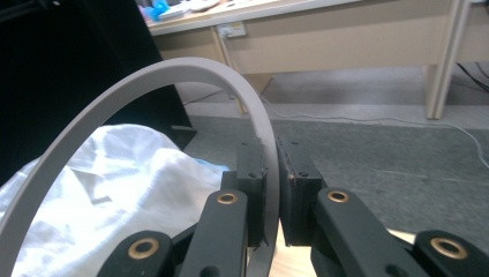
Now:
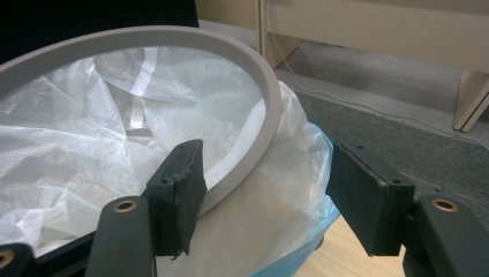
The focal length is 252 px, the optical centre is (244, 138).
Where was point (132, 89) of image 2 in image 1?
[92, 170]
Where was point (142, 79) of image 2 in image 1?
[97, 161]
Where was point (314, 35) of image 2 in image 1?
[277, 67]
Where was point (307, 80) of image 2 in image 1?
[285, 106]
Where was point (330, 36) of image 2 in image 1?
[291, 65]
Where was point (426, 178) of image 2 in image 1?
[411, 171]
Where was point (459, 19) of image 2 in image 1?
[391, 27]
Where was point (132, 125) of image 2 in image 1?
[96, 195]
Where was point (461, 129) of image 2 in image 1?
[434, 117]
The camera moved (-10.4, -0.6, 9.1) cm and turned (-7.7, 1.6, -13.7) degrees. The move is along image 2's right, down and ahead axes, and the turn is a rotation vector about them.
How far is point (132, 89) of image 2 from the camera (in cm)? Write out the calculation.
In image 1: (92, 170)
Lens distortion: small
Without the rotation = (92, 170) rotated by (7.7, -1.6, 13.7) degrees = (83, 98)
Parallax in x = 83 - 132 = -49 px
Pixels from centre = 83 - 244 = -161 px
Depth = (focal length * move right - pixels from centre * move ahead) / parallax = (252 * (-10.4) - (-161) * 9.1) / (-49) = (-2620.8 - (-1465.1)) / (-49) = -1155.7 / (-49) = 23.6 cm
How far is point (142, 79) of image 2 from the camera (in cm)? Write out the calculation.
In image 1: (97, 161)
Lens distortion: small
Without the rotation = (97, 161) rotated by (7.7, -1.6, 13.7) degrees = (89, 90)
Parallax in x = 89 - 142 = -53 px
Pixels from centre = 89 - 244 = -155 px
Depth = (focal length * move right - pixels from centre * move ahead) / parallax = (252 * (-10.4) - (-155) * 9.1) / (-53) = (-2620.8 - (-1410.5)) / (-53) = -1210.3 / (-53) = 22.8 cm
